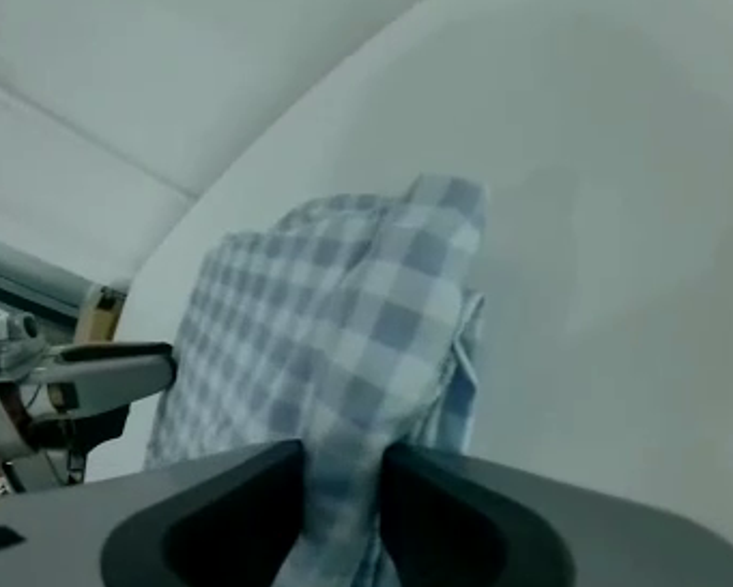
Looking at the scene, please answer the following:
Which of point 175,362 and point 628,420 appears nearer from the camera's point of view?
point 628,420

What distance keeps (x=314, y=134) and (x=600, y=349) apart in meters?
0.289

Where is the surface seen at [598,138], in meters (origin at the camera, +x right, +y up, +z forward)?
(0.099, 0.064, 0.114)

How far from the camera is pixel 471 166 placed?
0.152 m

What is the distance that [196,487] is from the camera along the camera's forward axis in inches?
2.44

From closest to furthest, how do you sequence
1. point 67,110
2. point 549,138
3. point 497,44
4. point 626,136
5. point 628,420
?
point 628,420 → point 626,136 → point 549,138 → point 497,44 → point 67,110

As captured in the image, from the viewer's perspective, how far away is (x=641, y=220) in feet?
0.311

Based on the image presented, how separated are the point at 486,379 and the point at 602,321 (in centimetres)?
4.4

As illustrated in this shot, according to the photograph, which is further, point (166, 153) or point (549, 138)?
point (166, 153)

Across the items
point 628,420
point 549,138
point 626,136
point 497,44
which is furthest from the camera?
point 497,44

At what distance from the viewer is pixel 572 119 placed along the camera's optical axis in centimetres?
12.5

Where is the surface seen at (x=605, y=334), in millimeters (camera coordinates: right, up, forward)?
(77, -13, 93)

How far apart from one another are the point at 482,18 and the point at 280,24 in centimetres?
29.3

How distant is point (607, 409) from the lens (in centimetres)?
8.4

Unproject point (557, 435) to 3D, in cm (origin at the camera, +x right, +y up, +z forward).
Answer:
(6.1, -4.5, 9.1)

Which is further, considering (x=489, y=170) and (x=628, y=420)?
(x=489, y=170)

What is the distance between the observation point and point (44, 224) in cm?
50.4

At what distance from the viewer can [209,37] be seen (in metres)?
0.342

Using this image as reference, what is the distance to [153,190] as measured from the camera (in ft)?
1.727

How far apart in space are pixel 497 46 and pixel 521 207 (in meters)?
0.137

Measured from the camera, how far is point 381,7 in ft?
1.146

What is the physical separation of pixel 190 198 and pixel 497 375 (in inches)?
24.82
